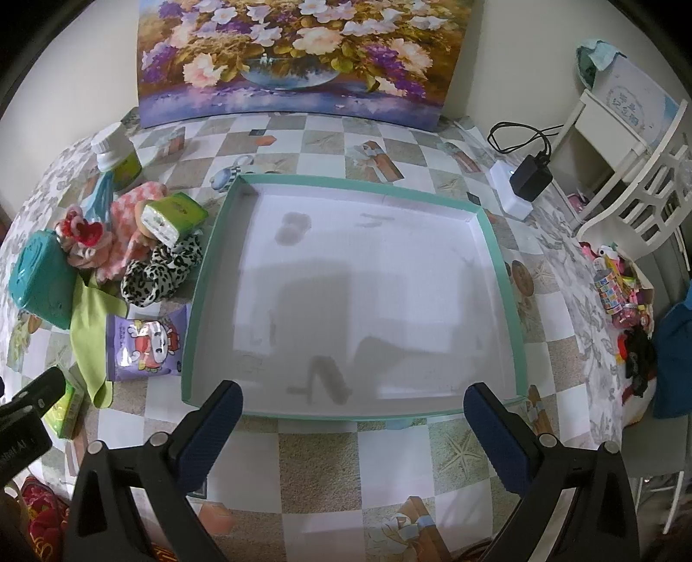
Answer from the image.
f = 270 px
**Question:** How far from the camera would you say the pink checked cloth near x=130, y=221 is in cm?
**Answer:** roughly 21.1 cm

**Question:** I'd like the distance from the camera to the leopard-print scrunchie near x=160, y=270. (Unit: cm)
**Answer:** roughly 18.3 cm

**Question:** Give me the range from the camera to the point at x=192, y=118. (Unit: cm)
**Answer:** roughly 34.4 cm

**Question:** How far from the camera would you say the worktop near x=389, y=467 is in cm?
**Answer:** roughly 18.5 cm

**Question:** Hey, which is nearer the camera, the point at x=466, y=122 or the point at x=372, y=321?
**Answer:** the point at x=372, y=321

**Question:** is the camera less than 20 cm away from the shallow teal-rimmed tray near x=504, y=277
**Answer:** no

